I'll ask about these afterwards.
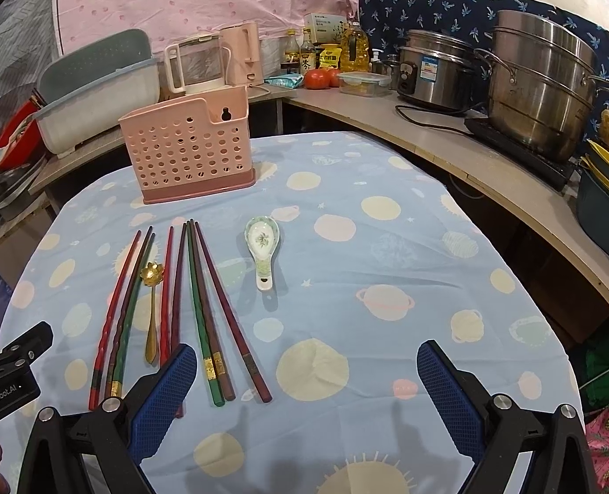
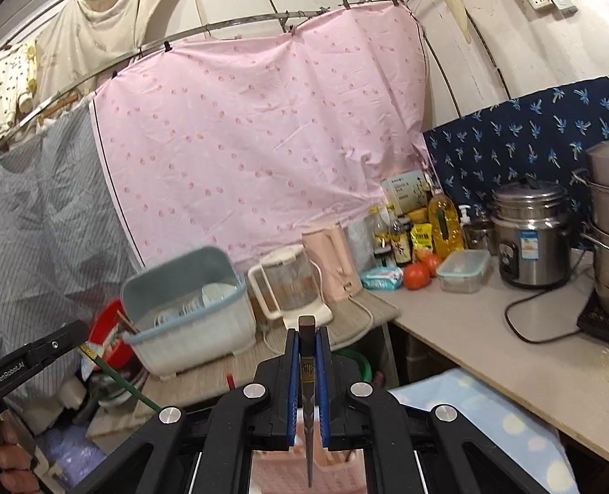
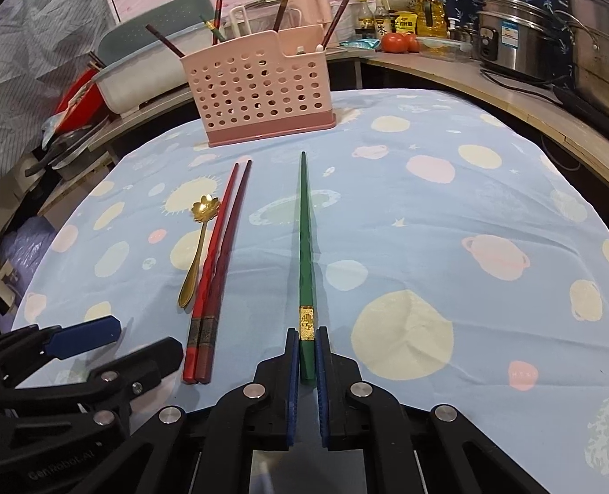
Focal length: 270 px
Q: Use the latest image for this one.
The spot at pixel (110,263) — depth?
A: 8.6 inches
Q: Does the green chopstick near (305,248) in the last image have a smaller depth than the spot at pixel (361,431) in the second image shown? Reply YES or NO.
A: NO
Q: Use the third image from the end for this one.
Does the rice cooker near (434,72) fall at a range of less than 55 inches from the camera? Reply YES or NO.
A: YES
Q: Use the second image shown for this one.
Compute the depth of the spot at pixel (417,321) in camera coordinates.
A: 25.3 inches
